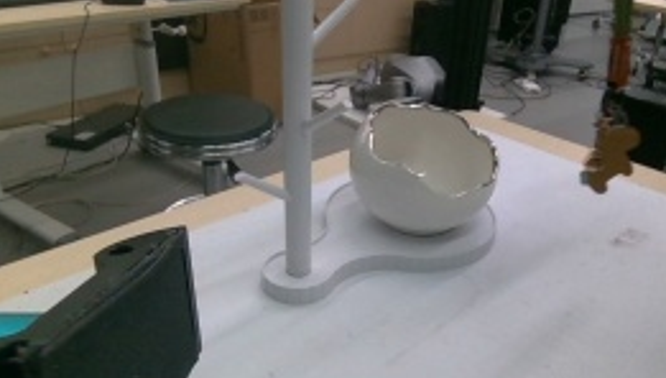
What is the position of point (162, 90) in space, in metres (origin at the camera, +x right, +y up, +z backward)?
(-0.758, 0.437, -2.621)

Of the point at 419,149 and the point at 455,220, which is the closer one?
the point at 455,220

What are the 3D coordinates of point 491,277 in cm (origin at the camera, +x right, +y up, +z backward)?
(14.0, -7.8, -47.3)

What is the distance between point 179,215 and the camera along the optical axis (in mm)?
566

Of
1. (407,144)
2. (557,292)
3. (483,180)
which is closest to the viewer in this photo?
(557,292)

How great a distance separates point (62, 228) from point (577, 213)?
58.32 inches

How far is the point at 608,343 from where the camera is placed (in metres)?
0.398

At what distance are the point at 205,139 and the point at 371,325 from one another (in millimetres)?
921

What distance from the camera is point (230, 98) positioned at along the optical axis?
1.496 m

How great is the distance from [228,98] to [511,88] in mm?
2399

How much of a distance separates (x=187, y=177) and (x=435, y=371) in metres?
1.873

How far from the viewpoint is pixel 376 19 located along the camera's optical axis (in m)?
3.465

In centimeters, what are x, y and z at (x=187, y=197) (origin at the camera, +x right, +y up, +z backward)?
(-49.3, -3.4, -197.4)

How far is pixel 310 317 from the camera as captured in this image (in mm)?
424

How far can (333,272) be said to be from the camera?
458mm

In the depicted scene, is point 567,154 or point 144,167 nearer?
point 567,154

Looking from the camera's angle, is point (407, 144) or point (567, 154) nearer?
point (407, 144)

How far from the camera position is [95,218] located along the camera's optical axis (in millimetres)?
1851

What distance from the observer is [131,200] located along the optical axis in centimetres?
196.1

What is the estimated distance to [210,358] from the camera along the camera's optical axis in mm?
386

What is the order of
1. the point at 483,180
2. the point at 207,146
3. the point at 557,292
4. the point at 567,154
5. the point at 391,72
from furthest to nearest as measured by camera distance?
the point at 391,72 → the point at 207,146 → the point at 567,154 → the point at 483,180 → the point at 557,292

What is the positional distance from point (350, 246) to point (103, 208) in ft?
5.276

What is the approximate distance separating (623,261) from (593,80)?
11.484 feet
